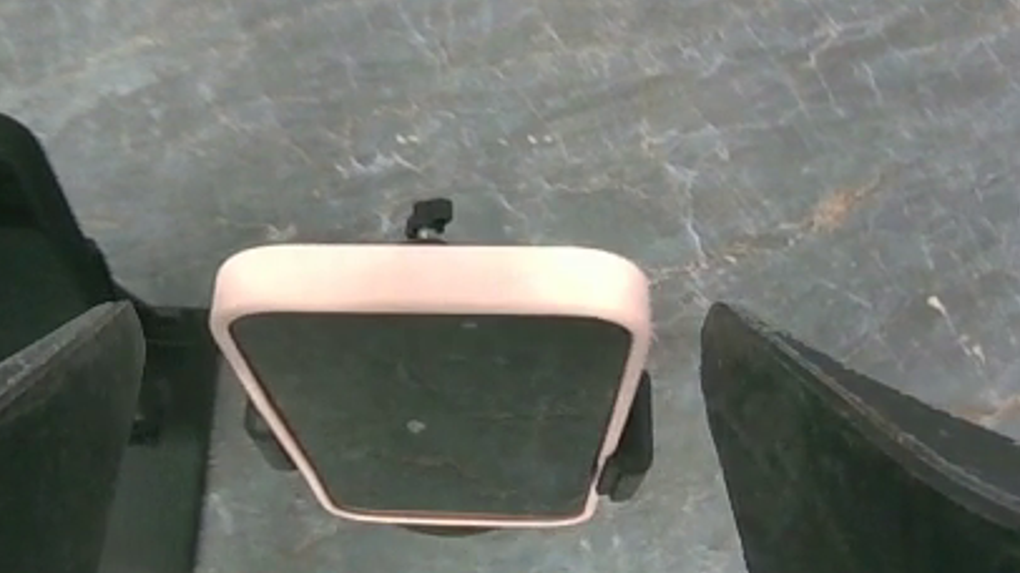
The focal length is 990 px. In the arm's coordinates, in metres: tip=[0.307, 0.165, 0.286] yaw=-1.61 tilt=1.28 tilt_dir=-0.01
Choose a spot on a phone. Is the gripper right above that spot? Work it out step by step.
Phone: pixel (433, 385)
Where the gripper would land: (434, 359)
Gap right in the picture ≈ -0.002 m
Gap up in the picture ≈ 0.000 m
Picture right, in the arm's axes = (cos(yaw), sin(yaw)) = (cos(-1.61), sin(-1.61)) = (-0.039, -0.999)
Picture up, in the arm's axes = (-sin(yaw), cos(yaw)) = (0.999, -0.039)
Move = gap right * picture right + gap up * picture up = -0.002 * (-0.039, -0.999) + 0.000 * (0.999, -0.039) = (0.000, 0.002) m
New position = tip + move = (0.307, 0.165) + (0.000, 0.002) = (0.307, 0.167) m
Distance to move = sqrt(0.000^2 + 0.002^2) = 0.002 m
Lined up (within 0.02 m)? 0.002 < 0.02, so yes
